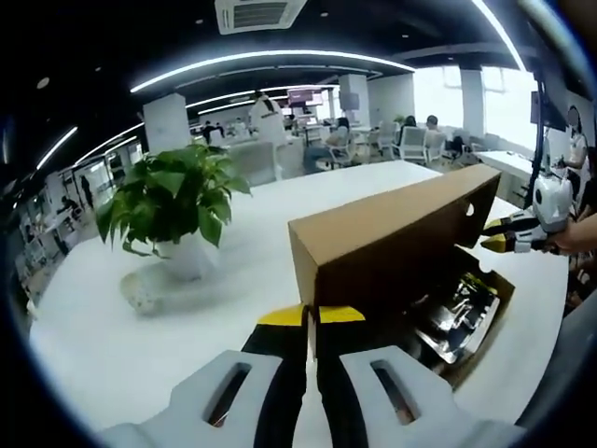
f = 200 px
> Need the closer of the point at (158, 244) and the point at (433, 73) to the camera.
point at (158, 244)
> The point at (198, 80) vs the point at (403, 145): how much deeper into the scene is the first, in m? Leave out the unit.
1.12
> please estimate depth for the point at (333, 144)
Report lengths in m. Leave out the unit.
3.00
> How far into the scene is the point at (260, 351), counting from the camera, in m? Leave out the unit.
0.06
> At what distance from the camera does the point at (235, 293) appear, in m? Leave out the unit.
0.37
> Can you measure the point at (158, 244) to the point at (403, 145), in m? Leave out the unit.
3.05
